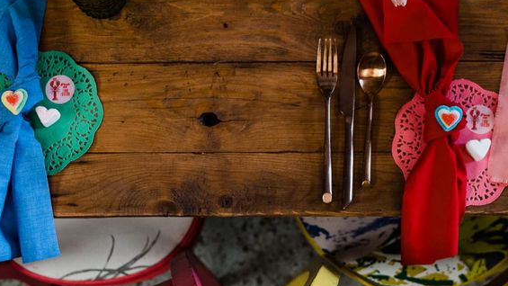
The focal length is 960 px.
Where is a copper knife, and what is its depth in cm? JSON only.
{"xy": [349, 107], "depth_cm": 119.4}
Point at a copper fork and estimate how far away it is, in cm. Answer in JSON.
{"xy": [327, 91], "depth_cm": 120.6}
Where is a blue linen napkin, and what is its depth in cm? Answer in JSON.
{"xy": [12, 149], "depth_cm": 118.4}
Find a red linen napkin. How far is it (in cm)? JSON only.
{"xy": [430, 79], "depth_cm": 118.4}
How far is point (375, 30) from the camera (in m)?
1.210
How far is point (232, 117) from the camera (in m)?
1.216
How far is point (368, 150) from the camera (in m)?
1.191
